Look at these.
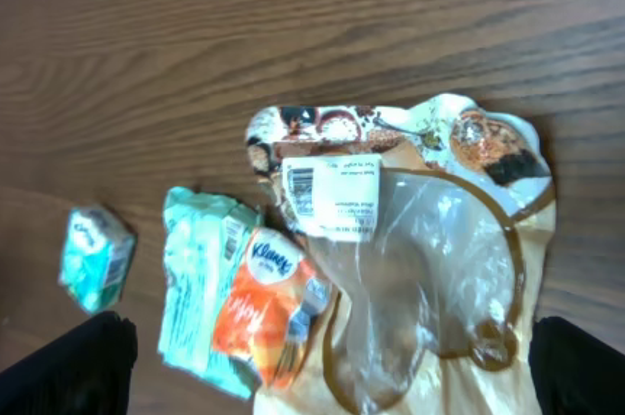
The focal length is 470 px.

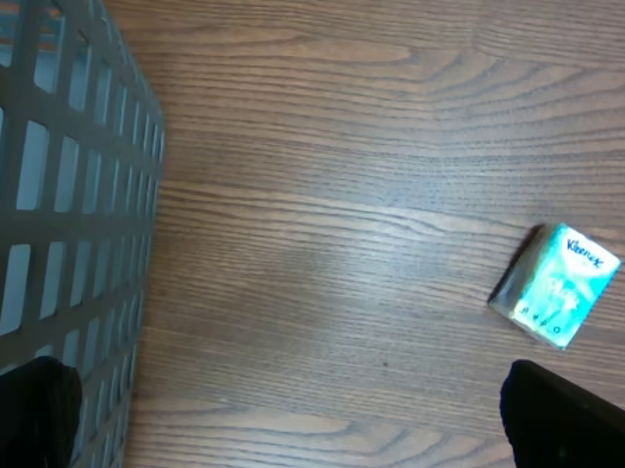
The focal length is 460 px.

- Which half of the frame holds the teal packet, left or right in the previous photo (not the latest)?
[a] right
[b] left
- [b] left
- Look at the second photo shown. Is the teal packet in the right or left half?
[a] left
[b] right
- [b] right
